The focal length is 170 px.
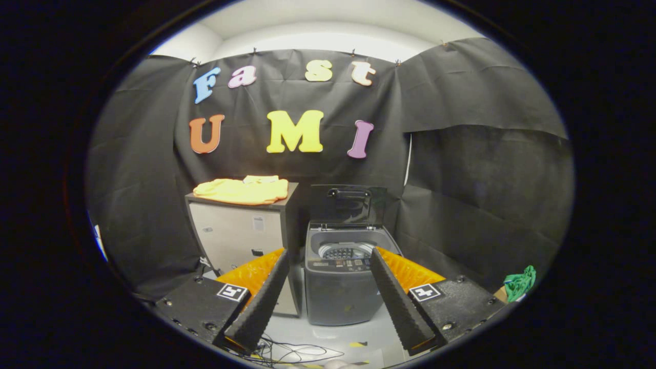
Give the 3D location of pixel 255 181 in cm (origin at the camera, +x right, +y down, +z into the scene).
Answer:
(-31.1, -2.8, 62.0)

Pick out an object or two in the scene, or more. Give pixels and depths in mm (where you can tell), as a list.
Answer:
- grey washing machine [340, 277]: 483 mm
- green cloth [520, 282]
- cabinet [241, 233]: 459 mm

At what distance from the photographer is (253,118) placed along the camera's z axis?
2.816 feet

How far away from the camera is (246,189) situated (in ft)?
1.667

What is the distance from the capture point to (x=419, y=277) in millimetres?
85

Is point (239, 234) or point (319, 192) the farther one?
point (319, 192)

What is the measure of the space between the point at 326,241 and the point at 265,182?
39.9cm

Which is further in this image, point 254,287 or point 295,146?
point 295,146

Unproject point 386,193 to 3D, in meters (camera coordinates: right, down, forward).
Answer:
(0.248, 0.034, 0.740)

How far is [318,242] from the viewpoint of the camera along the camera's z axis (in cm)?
68.5

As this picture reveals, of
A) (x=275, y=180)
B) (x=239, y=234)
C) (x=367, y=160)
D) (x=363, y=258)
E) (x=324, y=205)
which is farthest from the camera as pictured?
(x=367, y=160)

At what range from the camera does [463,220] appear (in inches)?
24.75

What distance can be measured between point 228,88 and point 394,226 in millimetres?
1634

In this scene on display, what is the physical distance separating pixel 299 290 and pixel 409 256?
0.765 m

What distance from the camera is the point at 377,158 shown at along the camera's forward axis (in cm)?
111.2

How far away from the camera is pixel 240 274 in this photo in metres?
0.088

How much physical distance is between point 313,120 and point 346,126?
8.61 inches

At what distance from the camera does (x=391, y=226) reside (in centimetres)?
112.0
